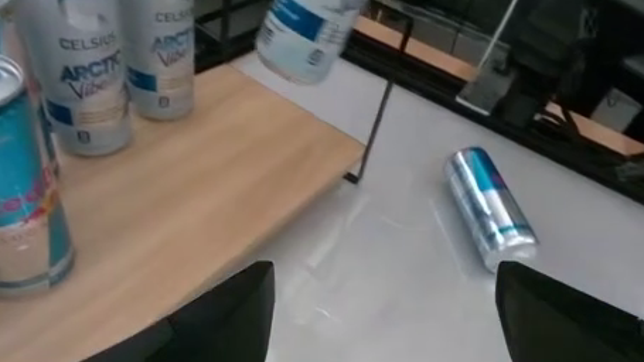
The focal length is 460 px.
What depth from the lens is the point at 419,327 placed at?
366 millimetres

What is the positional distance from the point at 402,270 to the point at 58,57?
0.31m

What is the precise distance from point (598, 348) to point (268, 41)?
11.66 inches

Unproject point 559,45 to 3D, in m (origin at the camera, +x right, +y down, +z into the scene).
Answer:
(0.274, -0.156, 0.521)

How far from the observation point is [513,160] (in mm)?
576

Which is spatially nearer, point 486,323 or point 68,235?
point 68,235

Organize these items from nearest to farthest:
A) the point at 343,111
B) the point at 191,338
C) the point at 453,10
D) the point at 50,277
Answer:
the point at 191,338, the point at 50,277, the point at 343,111, the point at 453,10

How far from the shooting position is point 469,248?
0.44 meters

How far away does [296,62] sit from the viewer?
0.32 meters

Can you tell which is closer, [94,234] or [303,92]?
[94,234]

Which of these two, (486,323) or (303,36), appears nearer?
(303,36)

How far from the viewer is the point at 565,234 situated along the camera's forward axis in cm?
49.0

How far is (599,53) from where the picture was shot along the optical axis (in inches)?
32.64

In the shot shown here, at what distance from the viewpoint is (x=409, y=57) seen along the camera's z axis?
2.320 ft

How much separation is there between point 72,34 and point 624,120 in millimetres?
882

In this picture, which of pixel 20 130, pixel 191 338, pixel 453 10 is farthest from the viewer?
pixel 453 10

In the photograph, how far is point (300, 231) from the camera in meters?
0.42

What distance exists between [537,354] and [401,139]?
484 millimetres

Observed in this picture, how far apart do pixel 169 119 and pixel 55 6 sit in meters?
0.15

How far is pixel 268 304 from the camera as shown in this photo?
0.10m

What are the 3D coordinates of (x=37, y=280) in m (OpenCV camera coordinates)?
(-0.164, 0.058, 0.267)

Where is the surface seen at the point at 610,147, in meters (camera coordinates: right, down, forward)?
(0.417, -0.048, 0.643)

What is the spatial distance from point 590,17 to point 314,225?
1.298 feet
